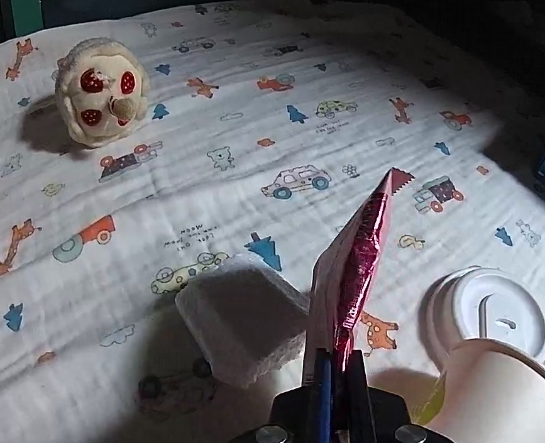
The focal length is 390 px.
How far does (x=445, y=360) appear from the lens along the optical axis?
7.67 inches

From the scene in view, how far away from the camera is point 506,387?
12.8 centimetres

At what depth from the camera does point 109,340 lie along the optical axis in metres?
0.195

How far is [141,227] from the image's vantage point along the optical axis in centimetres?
24.6

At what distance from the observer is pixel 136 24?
1.433 ft

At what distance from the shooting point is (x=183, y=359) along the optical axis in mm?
192

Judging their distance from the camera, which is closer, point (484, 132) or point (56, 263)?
point (56, 263)

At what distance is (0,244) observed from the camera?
0.763 feet

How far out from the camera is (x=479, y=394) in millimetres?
126

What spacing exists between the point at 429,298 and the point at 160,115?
274 mm

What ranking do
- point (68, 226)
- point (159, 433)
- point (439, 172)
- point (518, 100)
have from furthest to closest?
1. point (518, 100)
2. point (439, 172)
3. point (68, 226)
4. point (159, 433)

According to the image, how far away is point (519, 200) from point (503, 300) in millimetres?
143

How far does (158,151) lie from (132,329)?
155 mm

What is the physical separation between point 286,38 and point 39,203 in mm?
376

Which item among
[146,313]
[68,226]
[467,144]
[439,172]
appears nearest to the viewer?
[146,313]

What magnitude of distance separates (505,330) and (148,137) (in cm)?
30.6

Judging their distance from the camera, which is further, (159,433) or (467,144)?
(467,144)

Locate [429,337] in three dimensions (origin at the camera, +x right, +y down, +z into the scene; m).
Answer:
(0.092, 0.068, 0.208)

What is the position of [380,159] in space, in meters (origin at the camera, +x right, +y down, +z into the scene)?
(0.091, -0.054, 0.318)

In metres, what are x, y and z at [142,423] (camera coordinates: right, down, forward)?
(-0.069, 0.097, 0.167)

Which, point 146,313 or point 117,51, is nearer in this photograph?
point 146,313

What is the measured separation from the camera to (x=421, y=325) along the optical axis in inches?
8.42

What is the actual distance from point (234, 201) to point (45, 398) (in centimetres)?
17.8
